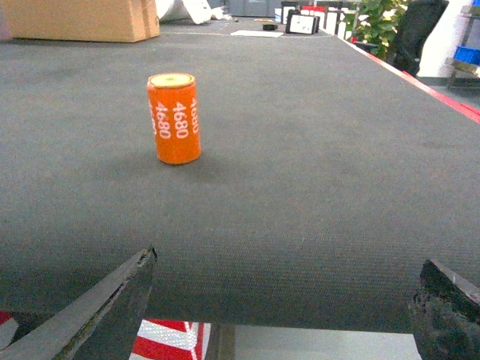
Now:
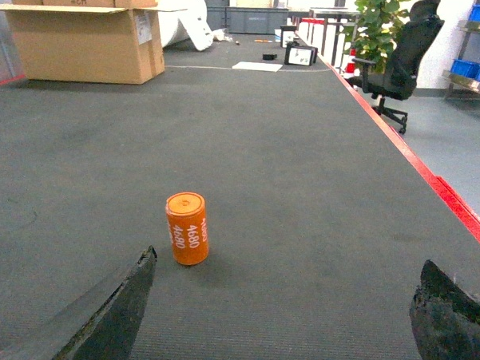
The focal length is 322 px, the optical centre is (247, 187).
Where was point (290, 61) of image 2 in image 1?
[291, 29]
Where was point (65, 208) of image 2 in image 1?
[35, 121]
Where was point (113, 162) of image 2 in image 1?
[95, 90]
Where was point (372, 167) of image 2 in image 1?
[387, 97]
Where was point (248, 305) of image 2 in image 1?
[249, 197]
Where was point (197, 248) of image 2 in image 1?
[186, 140]
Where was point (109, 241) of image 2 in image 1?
[82, 145]
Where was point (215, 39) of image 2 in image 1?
[213, 17]
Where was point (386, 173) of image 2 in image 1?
[404, 101]
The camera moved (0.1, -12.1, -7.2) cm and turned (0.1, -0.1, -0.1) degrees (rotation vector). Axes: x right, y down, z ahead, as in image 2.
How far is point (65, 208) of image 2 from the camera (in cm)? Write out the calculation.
In image 1: (35, 121)
Lens distortion: small
Corrected for the turn = (35, 121) rotated by (-0.1, 0.1, 0.1) degrees = (36, 121)
Disparity in y = 121 - 208 = -87 px
Pixels from centre = 121 - 187 = -66 px
Depth = (focal length × move down - pixels from centre × move ahead) / disparity = (322 × (-12.1) - (-66) × (-7.2)) / (-87) = (-3896.2 - 475.2) / (-87) = -4371.4 / (-87) = 50.2 cm
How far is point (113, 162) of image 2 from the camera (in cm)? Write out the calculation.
In image 1: (95, 90)
Lens distortion: small
Corrected for the turn = (95, 90) rotated by (-0.1, 0.1, 0.1) degrees = (96, 90)
Disparity in y = 90 - 162 = -72 px
Pixels from centre = 90 - 187 = -97 px
Depth = (focal length × move down - pixels from centre × move ahead) / disparity = (322 × (-12.1) - (-97) × (-7.2)) / (-72) = (-3896.2 - 698.4) / (-72) = -4594.6 / (-72) = 63.8 cm
